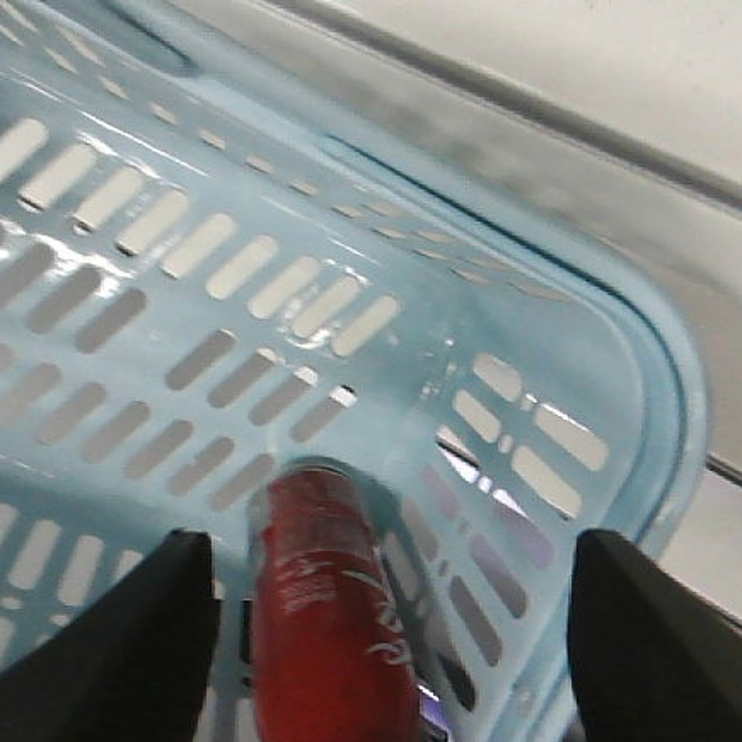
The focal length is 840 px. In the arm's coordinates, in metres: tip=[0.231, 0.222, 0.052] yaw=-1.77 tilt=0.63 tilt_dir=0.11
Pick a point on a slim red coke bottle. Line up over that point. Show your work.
Slim red coke bottle: at (331, 657)
Spot straight below the gripper: (488, 586)
Offset right in the picture ~ -0.046 m
Offset up in the picture ~ -0.021 m
Picture right, in the arm's axes = (cos(yaw), sin(yaw)) = (cos(-1.77), sin(-1.77)) = (-0.198, -0.980)
Picture up, in the arm's axes = (-sin(yaw), cos(yaw)) = (0.980, -0.198)
Move = offset right * picture right + offset up * picture up = -0.046 * (-0.198, -0.980) + (-0.021) * (0.980, -0.198) = (-0.011, 0.049) m
Target = tip + move = (0.231, 0.222) + (-0.011, 0.049) = (0.220, 0.271) m
Length of the move = sqrt((-0.011)**2 + 0.049**2) = 0.050 m
Lined up before the move (within 0.02 m)? 0.050 >= 0.02, so no
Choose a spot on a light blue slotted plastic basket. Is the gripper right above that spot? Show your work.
Light blue slotted plastic basket: at (621, 340)
Spot straight below the gripper: (488, 586)
Offset right in the picture ~ 0.039 m
Offset up in the picture ~ 0.058 m
Picture right, in the arm's axes = (cos(yaw), sin(yaw)) = (cos(-1.77), sin(-1.77)) = (-0.198, -0.980)
Picture up, in the arm's axes = (-sin(yaw), cos(yaw)) = (0.980, -0.198)
Move = offset right * picture right + offset up * picture up = 0.039 * (-0.198, -0.980) + 0.058 * (0.980, -0.198) = (0.049, -0.050) m
Target = tip + move = (0.231, 0.222) + (0.049, -0.050) = (0.280, 0.172) m
Length of the move = sqrt(0.049**2 + (-0.050)**2) = 0.070 m
Lined up (within 0.02 m)? 0.070 >= 0.02, so no
